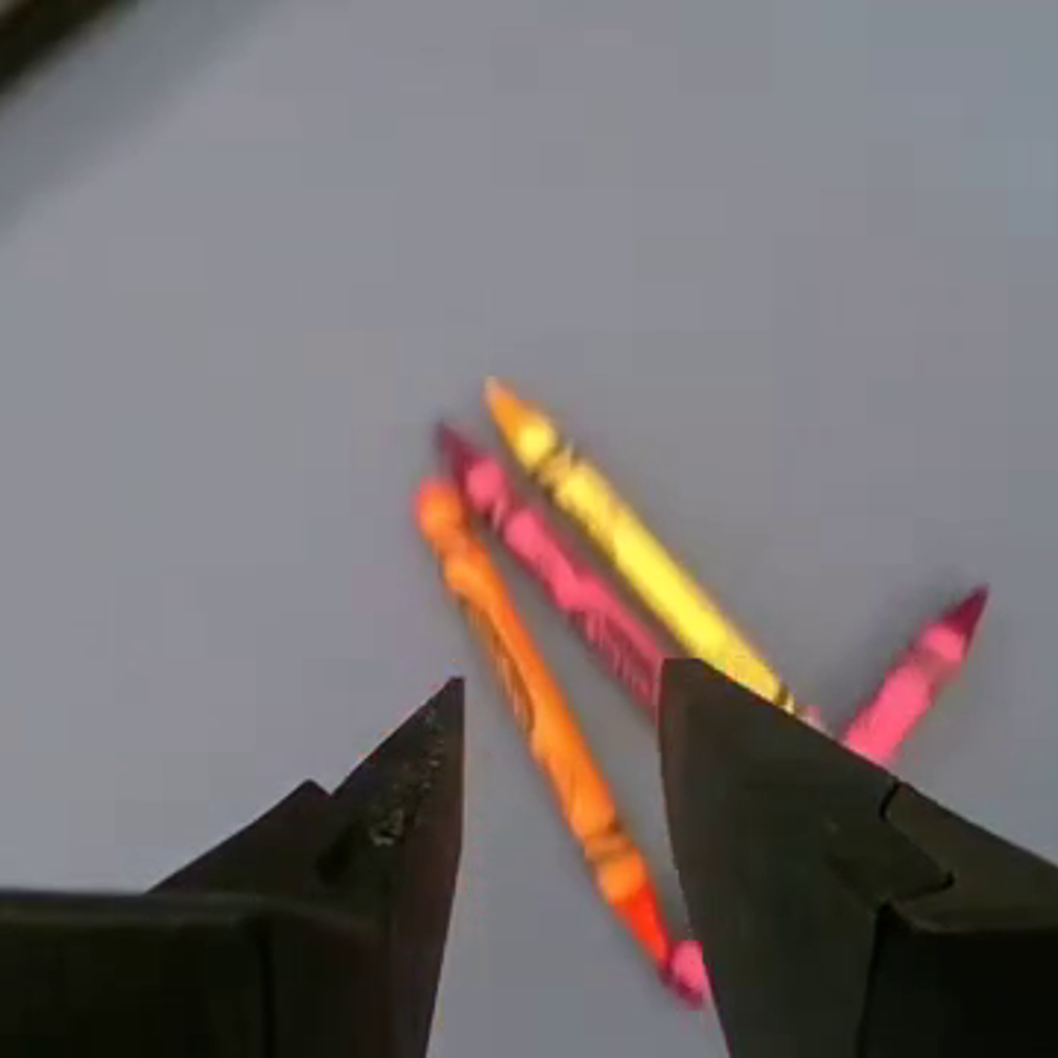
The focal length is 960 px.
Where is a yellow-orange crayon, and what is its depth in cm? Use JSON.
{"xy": [556, 747], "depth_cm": 16.7}
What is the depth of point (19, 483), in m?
0.190
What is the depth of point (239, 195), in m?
0.203
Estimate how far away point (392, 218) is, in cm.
20.1
